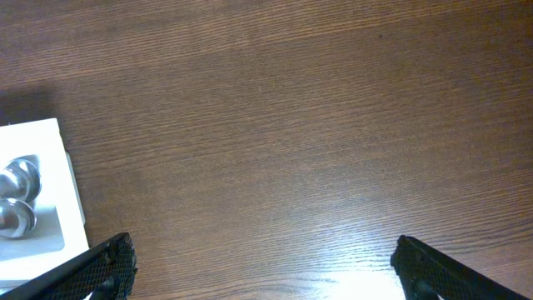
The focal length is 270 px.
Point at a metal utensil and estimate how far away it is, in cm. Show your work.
Position in the image: (17, 215)
Opposite edges: (18, 200), (18, 237)
Span in the image = 237 - 200 = 37 px
True span ≈ 3.5 cm
Distance = focal length · true span / span in the image = 270 · 3.5 / 37 = 25.5 cm
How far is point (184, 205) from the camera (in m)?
0.292
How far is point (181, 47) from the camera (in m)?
0.285
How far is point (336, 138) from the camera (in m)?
0.296
